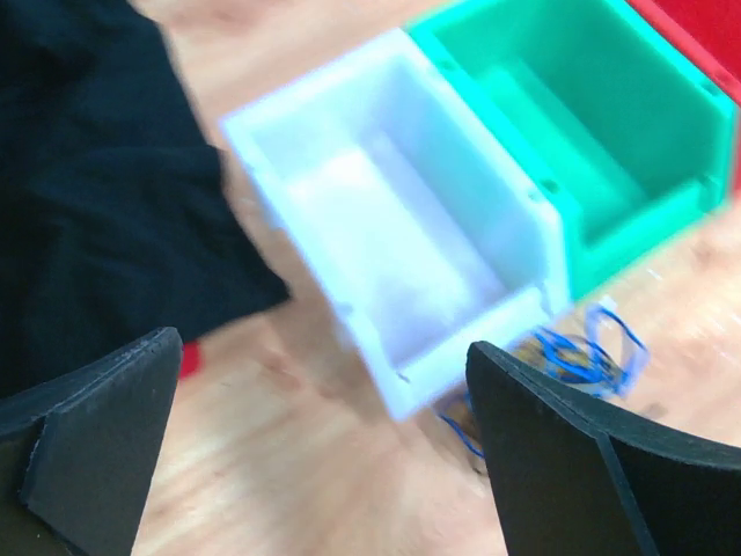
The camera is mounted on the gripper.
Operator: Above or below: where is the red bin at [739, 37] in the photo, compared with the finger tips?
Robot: The red bin at [739, 37] appears above the finger tips in the photo.
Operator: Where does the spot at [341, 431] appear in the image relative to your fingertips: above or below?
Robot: In the image, the spot at [341, 431] is below the fingertips.
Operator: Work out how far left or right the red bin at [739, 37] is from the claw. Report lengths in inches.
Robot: Best guess: 11.3 in right.
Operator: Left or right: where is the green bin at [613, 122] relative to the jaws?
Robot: From what I can see, right.
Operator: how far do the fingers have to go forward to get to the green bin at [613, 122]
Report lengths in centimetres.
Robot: 21.4 cm from the fingertips.
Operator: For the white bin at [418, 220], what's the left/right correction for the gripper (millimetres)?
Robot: 61 mm right.
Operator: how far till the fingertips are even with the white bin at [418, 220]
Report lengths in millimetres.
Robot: Estimated 165 mm.
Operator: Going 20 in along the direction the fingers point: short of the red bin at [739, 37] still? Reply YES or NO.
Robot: NO
